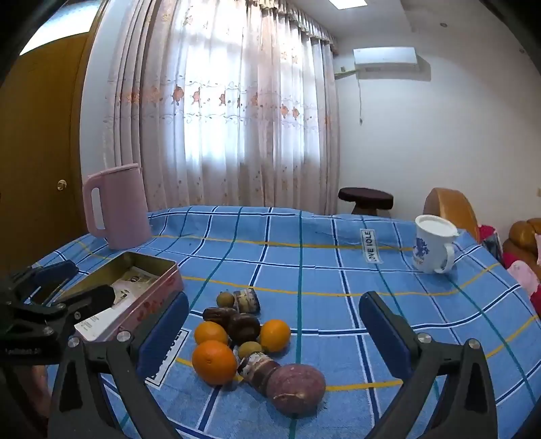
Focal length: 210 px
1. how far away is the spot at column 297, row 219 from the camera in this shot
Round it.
The camera is 48 centimeters from the spot at column 297, row 219.
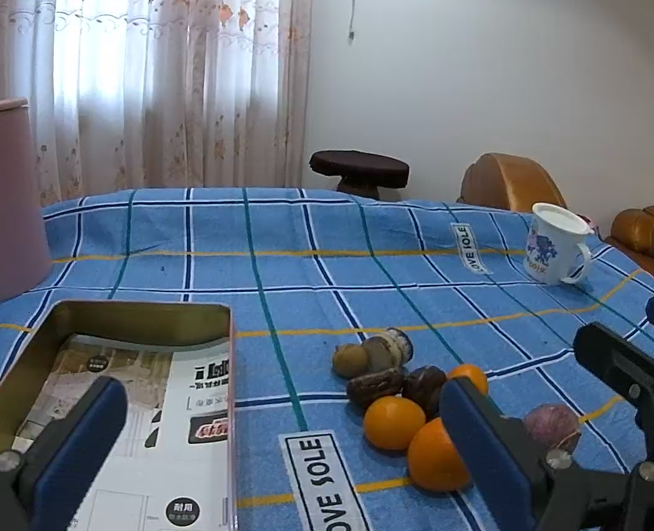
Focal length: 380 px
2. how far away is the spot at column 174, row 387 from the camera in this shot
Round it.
The camera is 25 centimeters from the spot at column 174, row 387.
